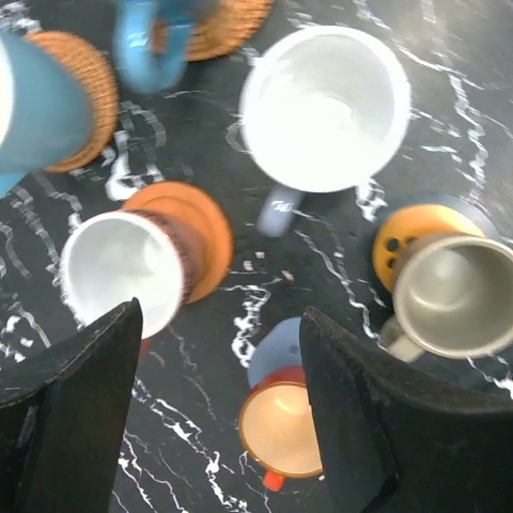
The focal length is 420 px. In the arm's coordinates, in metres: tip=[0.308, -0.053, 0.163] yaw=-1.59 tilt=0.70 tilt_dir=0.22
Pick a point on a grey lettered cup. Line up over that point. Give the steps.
Grey lettered cup: at (464, 293)
Where the gripper would land: (265, 246)
Gap right in the picture ≈ 0.129 m
Gap up in the picture ≈ -0.027 m
Picture right, in the arm's axes = (cos(yaw), sin(yaw)) = (cos(-1.59), sin(-1.59)) = (-0.019, -1.000)
Picture up, in the arm's axes = (-sin(yaw), cos(yaw)) = (1.000, -0.019)
Move = gap right × picture right + gap up × picture up = 0.129 × (-0.019, -1.000) + (-0.027) × (1.000, -0.019) = (-0.029, -0.128) m
Target = tip + move = (0.308, -0.053) + (-0.029, -0.128) = (0.279, -0.181) m
Length of the move = √((-0.029)² + (-0.128)²) = 0.131 m
Already lined up (within 0.02 m)? 0.131 ≥ 0.02, so no
